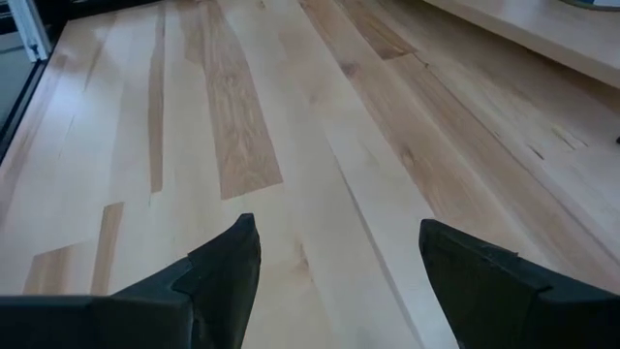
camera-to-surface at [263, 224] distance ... 210 mm
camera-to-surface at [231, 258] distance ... 75 mm
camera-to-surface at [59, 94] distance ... 334 mm
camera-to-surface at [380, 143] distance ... 246 mm
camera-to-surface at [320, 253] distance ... 194 mm
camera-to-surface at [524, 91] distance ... 268 mm
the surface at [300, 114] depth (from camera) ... 276 mm
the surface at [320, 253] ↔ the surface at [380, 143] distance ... 102 mm
